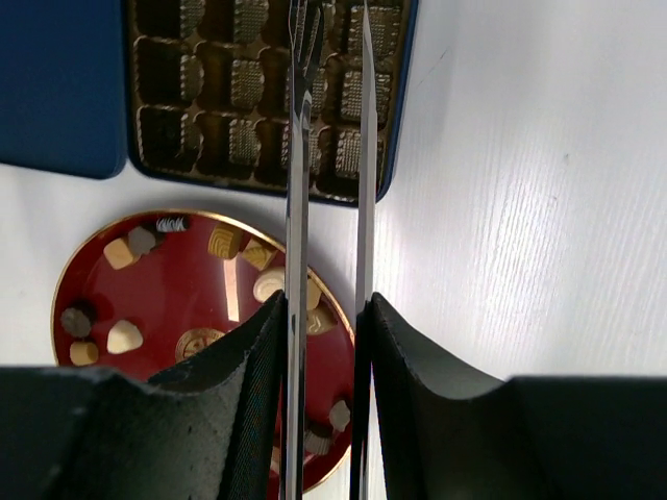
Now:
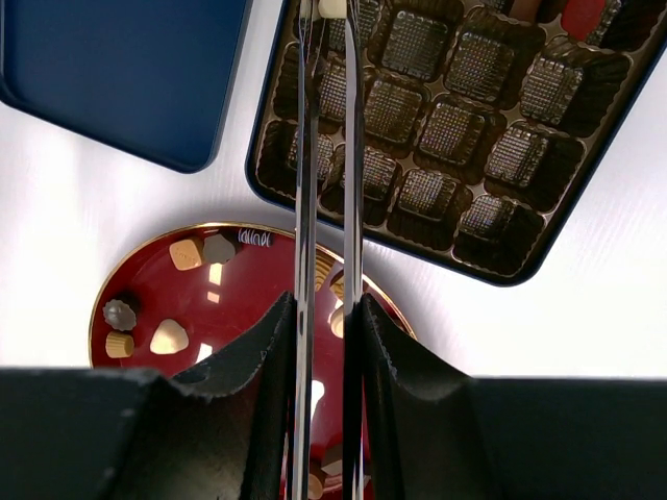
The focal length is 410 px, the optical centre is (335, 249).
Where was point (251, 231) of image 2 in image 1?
[167, 219]
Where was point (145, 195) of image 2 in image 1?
[78, 209]
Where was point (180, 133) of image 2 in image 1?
[94, 147]
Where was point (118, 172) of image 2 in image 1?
[52, 193]
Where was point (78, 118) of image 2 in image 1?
[12, 153]
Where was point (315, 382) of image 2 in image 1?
hidden
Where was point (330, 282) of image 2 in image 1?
[240, 249]
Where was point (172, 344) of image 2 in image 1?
[125, 341]
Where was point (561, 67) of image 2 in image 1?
[380, 11]
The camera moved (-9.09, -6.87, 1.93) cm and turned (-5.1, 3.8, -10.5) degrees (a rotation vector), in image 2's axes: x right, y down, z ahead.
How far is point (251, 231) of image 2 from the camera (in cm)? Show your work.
In image 1: (167, 219)
Lens distortion: small
Without the rotation = (167, 219) rotated by (5.1, -3.8, 10.5) degrees = (144, 147)
Shift in x = 144 - 251 = -107 px
Pixels from centre = 144 - 335 = -191 px
Depth = (focal length · move right - pixels from centre · move ahead) / shift = (410 · (-9.09) - (-191) · 1.93) / (-107) = (-3726.9 - (-368.63)) / (-107) = -3358.27 / (-107) = 31.4 cm
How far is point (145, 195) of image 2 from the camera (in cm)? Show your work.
In image 1: (78, 209)
Lens distortion: small
Without the rotation = (78, 209) rotated by (5.1, -3.8, 10.5) degrees = (49, 117)
Shift in x = 49 - 145 = -96 px
Pixels from centre = 49 - 335 = -286 px
Depth = (focal length · move right - pixels from centre · move ahead) / shift = (410 · (-9.09) - (-286) · 1.93) / (-96) = (-3726.9 - (-551.98)) / (-96) = -3174.92 / (-96) = 33.1 cm
